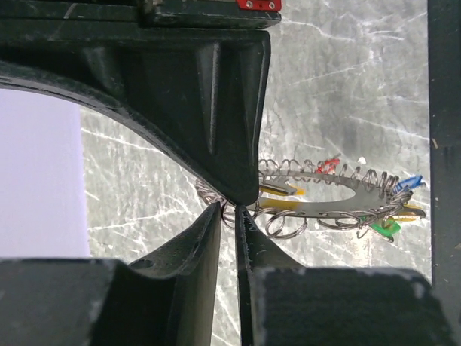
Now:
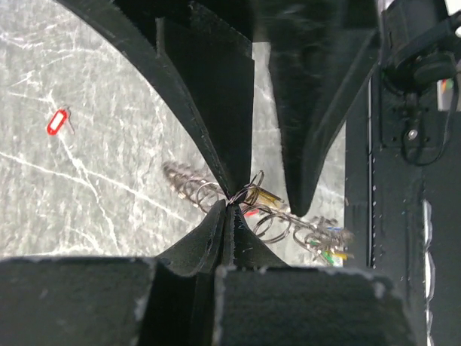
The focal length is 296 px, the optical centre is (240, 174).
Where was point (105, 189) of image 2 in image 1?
hidden
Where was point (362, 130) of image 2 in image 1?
[453, 48]
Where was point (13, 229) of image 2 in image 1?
[127, 198]
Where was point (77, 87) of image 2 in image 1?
hidden
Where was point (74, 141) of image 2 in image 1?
hidden
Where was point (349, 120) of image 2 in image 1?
[436, 39]
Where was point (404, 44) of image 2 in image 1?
out of view
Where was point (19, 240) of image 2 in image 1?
[132, 206]
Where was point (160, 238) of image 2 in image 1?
hidden
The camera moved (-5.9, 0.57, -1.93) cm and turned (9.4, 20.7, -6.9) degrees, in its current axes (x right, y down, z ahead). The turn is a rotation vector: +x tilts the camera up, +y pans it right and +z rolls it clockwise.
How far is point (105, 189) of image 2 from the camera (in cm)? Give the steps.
Match in image 1: hidden, so can't triangulate
Depth ≈ 47.8 cm
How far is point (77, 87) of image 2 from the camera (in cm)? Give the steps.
Match in image 1: hidden, so can't triangulate
Depth ≈ 51.6 cm
